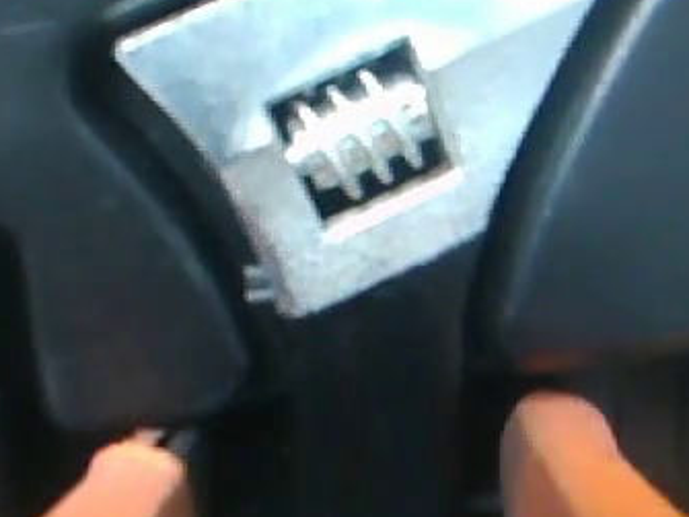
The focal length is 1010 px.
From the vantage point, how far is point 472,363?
11.2cm

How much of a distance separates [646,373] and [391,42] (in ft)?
0.172

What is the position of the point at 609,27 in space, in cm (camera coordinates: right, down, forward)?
(2.6, -2.3, 9.9)

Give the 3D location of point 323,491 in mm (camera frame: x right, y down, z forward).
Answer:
(-2, 26, 115)

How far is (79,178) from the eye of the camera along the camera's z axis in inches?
3.77

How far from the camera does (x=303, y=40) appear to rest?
95mm

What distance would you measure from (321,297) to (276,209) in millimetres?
11

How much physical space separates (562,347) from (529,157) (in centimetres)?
2.1

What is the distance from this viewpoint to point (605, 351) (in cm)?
11.0

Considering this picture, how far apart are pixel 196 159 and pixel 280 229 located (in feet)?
0.035

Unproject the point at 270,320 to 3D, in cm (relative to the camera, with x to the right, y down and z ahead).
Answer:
(-0.8, 0.6, 10.7)

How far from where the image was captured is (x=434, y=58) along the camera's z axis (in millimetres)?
97

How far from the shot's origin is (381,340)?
0.109 meters

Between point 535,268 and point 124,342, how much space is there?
0.042 meters

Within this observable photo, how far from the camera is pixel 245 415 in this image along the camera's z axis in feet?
0.371

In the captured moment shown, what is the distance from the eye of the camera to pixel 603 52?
9.9 centimetres

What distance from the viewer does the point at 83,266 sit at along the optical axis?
0.324ft

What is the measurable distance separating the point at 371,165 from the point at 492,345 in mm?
24
